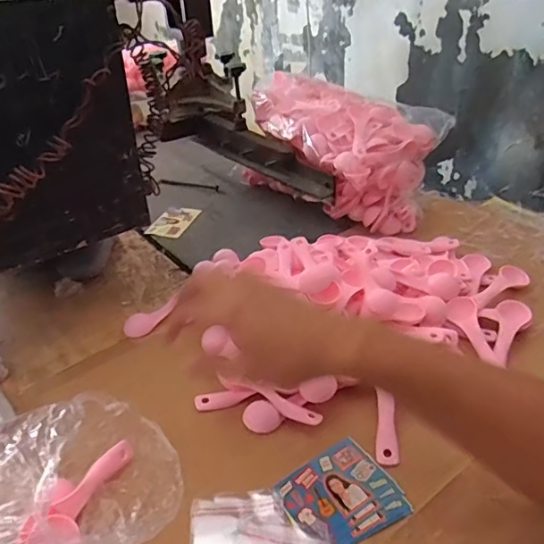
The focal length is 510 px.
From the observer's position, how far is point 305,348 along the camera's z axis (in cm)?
38.2

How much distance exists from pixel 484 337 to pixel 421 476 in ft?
0.648

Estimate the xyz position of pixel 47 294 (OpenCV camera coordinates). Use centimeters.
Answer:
(-30.3, 3.0, 69.2)

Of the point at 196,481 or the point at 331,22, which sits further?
the point at 331,22

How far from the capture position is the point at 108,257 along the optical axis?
0.752m

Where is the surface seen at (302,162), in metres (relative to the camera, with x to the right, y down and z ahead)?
(0.047, -0.170, 0.789)

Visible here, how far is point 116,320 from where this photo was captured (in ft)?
2.080

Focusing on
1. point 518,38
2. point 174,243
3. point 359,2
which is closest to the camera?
point 174,243

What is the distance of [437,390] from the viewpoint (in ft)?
1.193

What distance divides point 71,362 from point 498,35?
110.6 centimetres

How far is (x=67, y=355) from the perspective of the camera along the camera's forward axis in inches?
22.96

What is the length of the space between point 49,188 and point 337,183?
394mm

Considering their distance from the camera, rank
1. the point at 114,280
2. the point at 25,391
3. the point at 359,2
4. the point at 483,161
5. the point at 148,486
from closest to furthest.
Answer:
the point at 148,486 < the point at 25,391 < the point at 114,280 < the point at 483,161 < the point at 359,2

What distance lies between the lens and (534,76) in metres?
1.096

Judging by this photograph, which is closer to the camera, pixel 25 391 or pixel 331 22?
pixel 25 391

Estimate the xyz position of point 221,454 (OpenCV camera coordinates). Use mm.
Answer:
(-46, 168, 471)

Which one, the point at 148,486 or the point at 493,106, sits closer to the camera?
the point at 148,486

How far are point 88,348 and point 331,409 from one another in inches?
11.38

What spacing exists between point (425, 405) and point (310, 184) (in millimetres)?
471

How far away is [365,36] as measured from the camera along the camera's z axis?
56.16 inches

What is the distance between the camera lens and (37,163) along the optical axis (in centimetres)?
48.5

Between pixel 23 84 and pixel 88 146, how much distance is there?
0.086 m

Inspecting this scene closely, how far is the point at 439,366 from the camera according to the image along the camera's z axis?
35.9 centimetres
